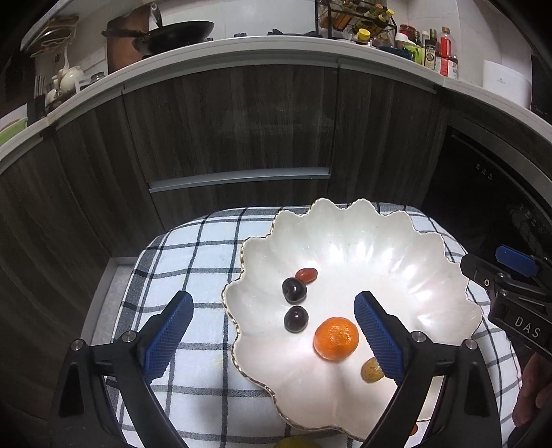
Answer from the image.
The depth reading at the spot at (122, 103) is forty centimetres.
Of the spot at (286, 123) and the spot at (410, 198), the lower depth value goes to the spot at (286, 123).
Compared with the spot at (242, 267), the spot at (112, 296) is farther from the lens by fifty-three centimetres.
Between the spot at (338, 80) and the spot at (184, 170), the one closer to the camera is the spot at (338, 80).
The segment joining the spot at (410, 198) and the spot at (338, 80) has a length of fifty-three centimetres.
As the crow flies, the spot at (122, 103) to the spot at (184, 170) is twenty-nine centimetres.
